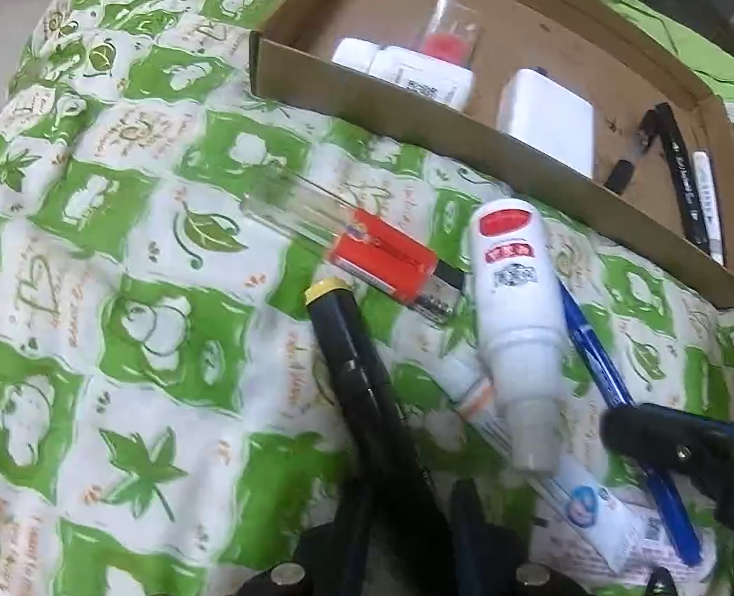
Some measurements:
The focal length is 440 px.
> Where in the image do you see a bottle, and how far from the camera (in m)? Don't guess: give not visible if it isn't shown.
[514, 317], 0.129 metres
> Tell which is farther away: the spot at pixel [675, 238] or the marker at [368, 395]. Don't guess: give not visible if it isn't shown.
spot at pixel [675, 238]
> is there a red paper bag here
no
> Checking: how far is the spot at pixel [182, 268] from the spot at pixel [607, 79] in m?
0.298
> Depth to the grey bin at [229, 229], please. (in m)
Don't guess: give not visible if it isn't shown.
not visible
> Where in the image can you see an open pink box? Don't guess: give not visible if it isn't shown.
not visible
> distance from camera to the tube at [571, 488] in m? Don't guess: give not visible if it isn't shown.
0.126
